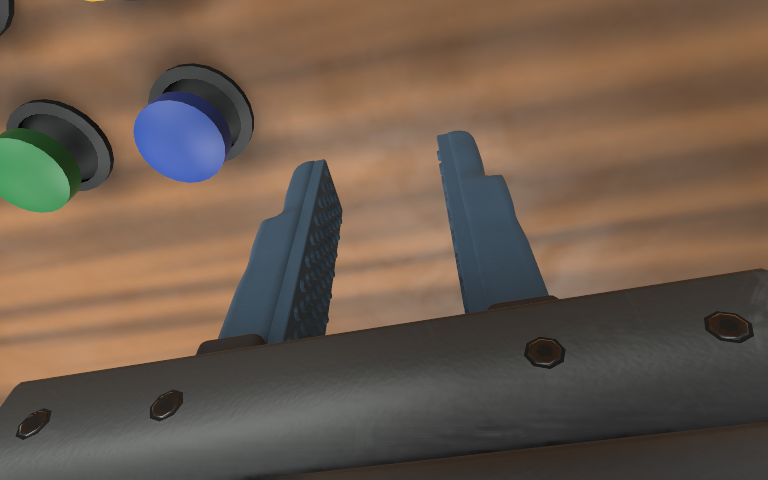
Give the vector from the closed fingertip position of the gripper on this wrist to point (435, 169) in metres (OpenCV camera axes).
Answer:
(0.020, -0.008, 0.043)

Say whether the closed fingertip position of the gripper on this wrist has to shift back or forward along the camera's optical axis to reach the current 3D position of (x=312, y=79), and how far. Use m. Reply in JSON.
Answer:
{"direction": "forward", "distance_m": 0.022}

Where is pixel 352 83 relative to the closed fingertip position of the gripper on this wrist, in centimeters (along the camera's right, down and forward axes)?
(-1.2, -3.6, 2.3)

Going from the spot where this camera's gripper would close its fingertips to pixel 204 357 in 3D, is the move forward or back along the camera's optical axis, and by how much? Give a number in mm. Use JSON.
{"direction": "back", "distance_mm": 80}

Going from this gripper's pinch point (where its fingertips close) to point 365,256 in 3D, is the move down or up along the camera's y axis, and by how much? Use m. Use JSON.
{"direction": "down", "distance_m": 0.028}

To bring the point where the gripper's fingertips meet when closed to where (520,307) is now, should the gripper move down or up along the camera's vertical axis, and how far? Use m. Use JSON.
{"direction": "down", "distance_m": 0.030}

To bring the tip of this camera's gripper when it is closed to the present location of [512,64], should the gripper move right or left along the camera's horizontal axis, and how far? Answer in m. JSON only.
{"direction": "right", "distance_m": 0.044}

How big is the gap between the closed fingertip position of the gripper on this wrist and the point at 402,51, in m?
0.048

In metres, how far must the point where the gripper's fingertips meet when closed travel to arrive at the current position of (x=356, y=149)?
0.043

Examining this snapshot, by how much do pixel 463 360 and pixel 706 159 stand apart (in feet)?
0.592

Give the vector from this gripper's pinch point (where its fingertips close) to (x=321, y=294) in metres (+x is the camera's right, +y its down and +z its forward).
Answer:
(-0.016, 0.034, -0.033)

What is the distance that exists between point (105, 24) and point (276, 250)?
0.114 meters

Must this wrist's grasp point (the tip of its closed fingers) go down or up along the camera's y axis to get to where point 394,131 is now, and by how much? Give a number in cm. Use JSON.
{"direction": "up", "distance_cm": 2.1}

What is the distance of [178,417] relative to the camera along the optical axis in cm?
6.4

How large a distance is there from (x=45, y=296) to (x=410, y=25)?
0.218m

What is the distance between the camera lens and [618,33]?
0.162 metres

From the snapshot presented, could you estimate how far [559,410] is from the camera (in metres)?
0.052

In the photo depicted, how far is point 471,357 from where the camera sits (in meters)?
0.061

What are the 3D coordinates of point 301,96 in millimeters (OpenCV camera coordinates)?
(-30, -53, 177)

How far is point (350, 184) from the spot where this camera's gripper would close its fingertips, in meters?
0.050
